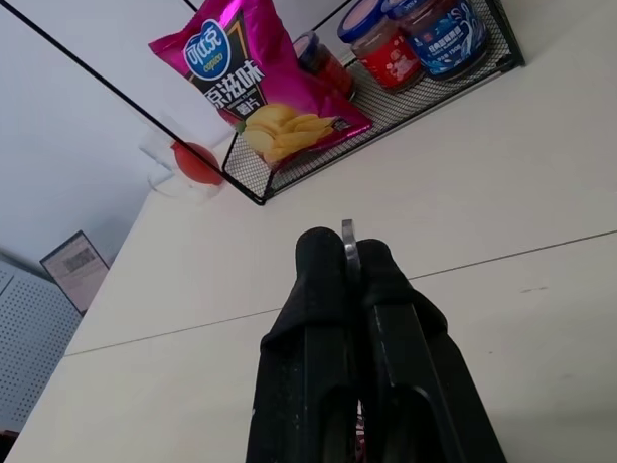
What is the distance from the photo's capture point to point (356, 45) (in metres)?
0.367

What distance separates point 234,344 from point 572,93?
1.060 feet

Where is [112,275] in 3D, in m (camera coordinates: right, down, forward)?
(-0.379, 0.085, 0.759)

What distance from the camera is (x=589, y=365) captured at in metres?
0.172

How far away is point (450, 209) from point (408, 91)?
16.6cm

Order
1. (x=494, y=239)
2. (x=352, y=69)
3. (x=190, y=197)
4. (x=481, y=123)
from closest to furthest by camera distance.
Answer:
(x=494, y=239) → (x=481, y=123) → (x=352, y=69) → (x=190, y=197)

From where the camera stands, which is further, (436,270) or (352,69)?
(352,69)

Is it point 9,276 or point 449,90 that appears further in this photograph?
point 9,276

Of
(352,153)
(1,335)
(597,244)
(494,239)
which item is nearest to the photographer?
(597,244)

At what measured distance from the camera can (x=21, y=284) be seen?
4.450 ft

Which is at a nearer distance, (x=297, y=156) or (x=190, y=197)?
(x=297, y=156)

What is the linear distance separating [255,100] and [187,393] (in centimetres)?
28.0

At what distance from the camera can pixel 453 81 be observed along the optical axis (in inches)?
13.57

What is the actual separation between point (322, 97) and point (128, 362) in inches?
15.55

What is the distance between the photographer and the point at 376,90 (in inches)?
17.02

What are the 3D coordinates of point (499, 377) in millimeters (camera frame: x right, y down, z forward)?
(93, 71, 193)

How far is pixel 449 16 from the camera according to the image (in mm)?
305

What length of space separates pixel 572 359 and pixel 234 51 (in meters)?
0.332

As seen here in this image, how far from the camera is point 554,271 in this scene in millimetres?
204

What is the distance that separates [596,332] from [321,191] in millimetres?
266

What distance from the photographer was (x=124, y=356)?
51.0 centimetres

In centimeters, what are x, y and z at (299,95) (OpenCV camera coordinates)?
(-0.8, -12.7, 36.7)

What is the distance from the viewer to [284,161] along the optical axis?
1.469ft
